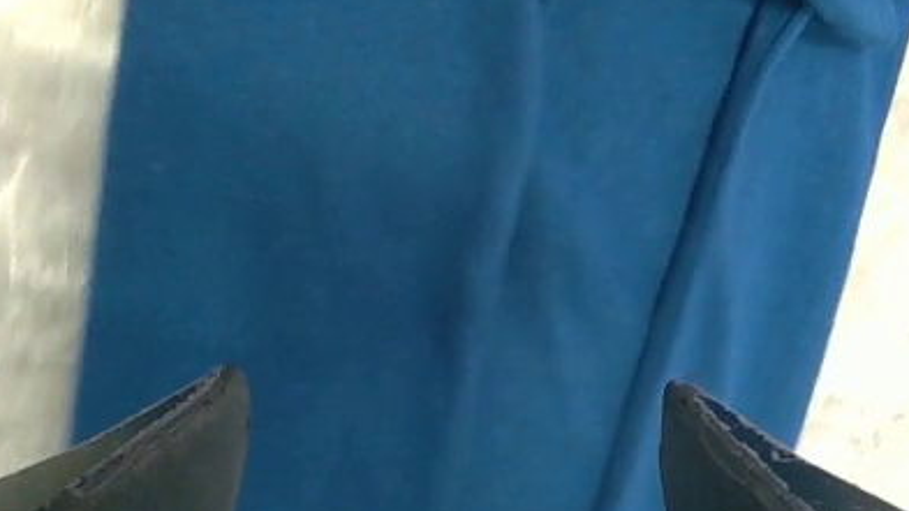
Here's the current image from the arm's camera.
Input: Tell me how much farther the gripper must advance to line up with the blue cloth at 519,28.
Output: 0.115 m.
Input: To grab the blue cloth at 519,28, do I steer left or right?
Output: That's right.
